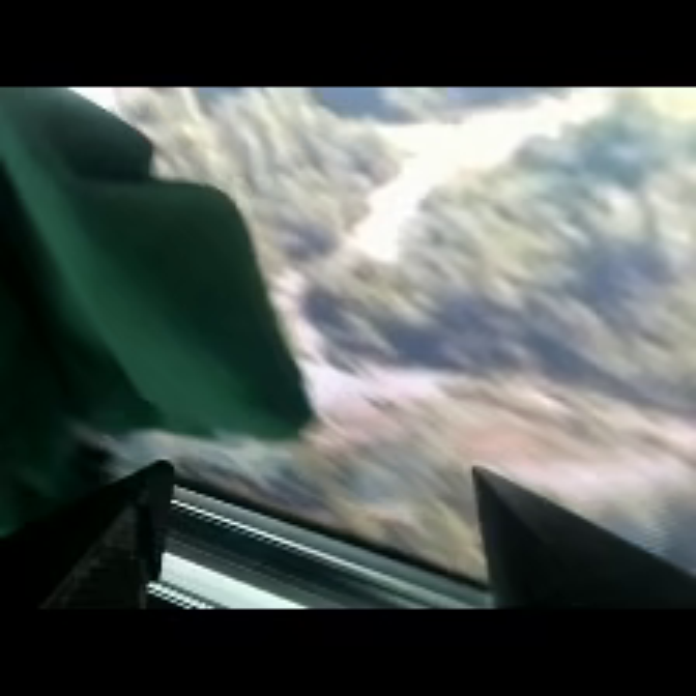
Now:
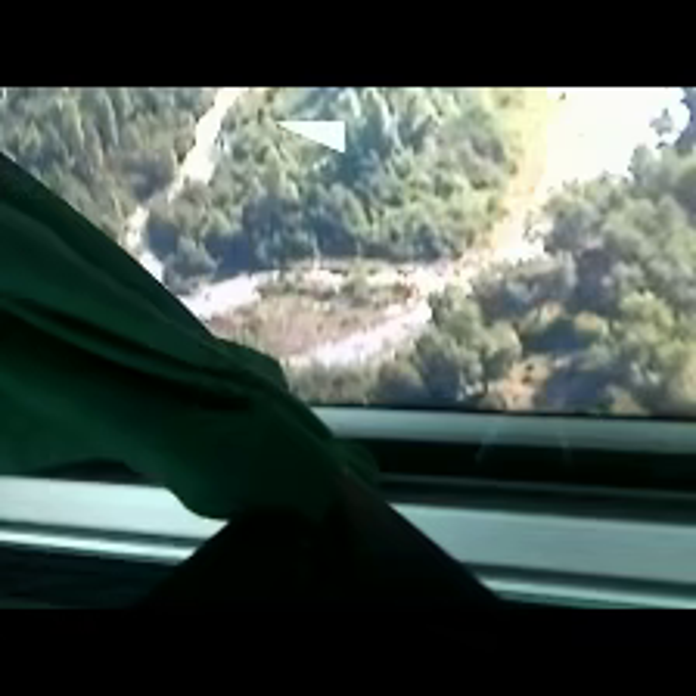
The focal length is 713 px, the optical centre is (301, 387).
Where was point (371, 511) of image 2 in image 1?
on the gripper
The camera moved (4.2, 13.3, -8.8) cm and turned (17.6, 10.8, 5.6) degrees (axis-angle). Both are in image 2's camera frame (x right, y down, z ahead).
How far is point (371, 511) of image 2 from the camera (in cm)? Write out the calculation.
In image 1: it moves with the camera, so can't triangulate
Depth by eye: about 13.4 cm
